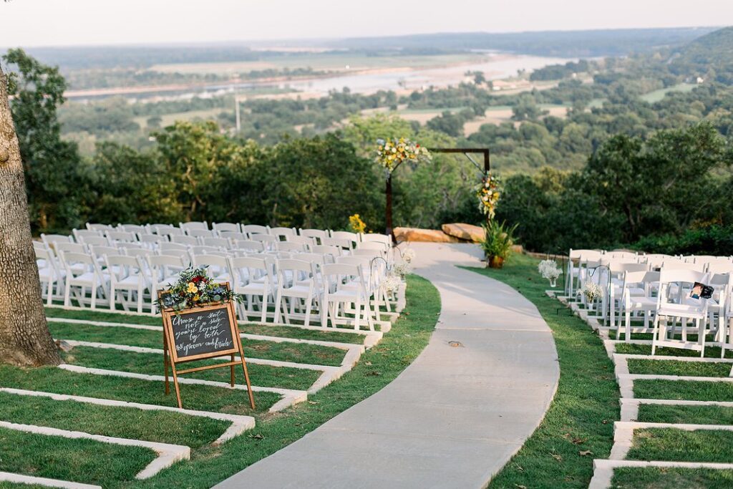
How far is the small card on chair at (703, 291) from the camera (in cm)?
855.5
